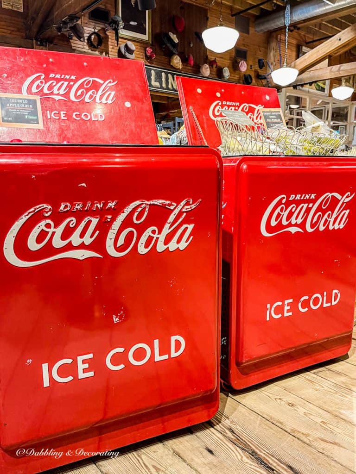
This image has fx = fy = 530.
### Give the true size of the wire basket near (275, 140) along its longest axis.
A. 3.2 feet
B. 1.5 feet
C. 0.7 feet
B.

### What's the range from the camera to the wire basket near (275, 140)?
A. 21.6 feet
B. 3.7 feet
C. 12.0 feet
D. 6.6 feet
D.

